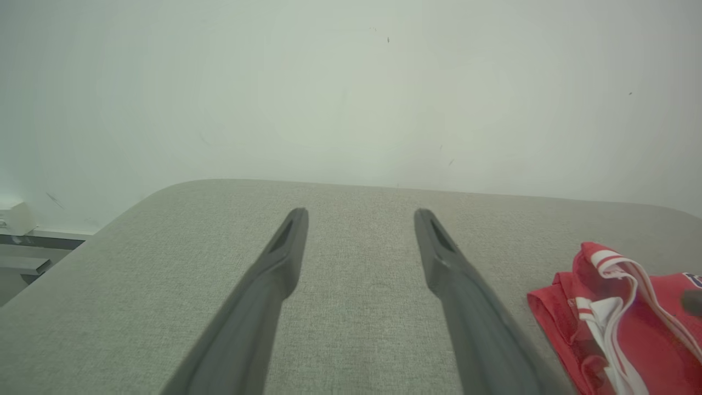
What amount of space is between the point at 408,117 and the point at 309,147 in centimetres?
23.8

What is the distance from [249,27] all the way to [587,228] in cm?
68.3

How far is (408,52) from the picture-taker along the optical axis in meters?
0.53

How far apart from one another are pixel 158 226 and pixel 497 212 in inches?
19.03

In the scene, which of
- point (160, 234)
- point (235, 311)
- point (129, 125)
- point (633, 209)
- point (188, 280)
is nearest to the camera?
point (235, 311)

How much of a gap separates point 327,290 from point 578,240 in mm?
347

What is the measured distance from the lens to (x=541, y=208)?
17.10 inches

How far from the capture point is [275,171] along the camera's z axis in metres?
0.65

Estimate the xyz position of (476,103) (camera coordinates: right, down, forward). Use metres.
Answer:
(0.275, -0.231, 0.581)

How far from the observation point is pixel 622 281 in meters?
0.20

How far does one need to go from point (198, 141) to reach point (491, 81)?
668 mm

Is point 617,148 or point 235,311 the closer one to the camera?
point 235,311

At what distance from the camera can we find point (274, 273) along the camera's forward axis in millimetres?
79

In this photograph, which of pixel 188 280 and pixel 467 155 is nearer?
pixel 188 280

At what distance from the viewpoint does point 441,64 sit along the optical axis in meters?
0.54

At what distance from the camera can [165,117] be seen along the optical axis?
0.59 m

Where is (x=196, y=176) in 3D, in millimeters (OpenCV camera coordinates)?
(-385, -80, 652)

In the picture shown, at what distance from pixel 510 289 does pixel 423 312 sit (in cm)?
10.0

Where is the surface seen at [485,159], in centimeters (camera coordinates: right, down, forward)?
(32.5, -11.8, 64.1)

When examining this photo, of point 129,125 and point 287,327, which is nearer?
point 287,327

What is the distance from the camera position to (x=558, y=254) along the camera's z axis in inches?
12.44

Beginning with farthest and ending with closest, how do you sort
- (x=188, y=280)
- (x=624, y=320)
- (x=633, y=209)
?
(x=633, y=209)
(x=188, y=280)
(x=624, y=320)

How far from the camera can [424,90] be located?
0.57m
